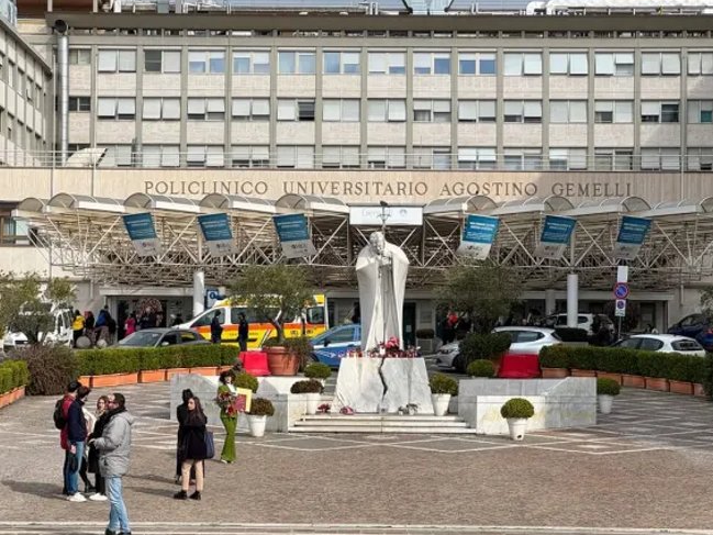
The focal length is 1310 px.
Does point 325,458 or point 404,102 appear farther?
point 404,102

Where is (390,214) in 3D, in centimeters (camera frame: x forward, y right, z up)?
(4609, 120, 186)

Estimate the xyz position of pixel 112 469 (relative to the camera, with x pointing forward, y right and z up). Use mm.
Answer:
(12960, -2414, -2001)

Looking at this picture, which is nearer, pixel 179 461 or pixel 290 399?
pixel 179 461

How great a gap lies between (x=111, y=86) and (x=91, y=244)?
2279 centimetres

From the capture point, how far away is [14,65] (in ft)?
217

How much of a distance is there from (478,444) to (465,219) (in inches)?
1013

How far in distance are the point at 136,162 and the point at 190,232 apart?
2012cm

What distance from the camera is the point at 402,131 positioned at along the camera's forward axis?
68083 millimetres

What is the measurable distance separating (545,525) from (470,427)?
900cm

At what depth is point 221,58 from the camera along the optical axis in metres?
68.3

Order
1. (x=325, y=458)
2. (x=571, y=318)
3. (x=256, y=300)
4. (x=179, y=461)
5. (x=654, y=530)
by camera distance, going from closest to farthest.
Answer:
(x=654, y=530), (x=179, y=461), (x=325, y=458), (x=256, y=300), (x=571, y=318)

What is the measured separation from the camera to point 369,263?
24970 millimetres

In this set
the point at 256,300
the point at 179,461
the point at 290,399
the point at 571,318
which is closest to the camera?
the point at 179,461

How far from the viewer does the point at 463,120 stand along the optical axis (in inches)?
2693

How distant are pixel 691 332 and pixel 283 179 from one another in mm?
18249

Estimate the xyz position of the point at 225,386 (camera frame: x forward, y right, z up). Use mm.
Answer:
(17928, -1790, -1625)

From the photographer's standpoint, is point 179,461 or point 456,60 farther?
point 456,60

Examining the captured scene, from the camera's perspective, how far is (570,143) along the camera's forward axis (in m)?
68.3

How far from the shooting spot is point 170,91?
68.6 meters

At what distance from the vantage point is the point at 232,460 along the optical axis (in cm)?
1841

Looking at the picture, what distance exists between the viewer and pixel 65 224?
46.5 meters

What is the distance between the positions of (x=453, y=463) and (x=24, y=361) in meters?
12.5
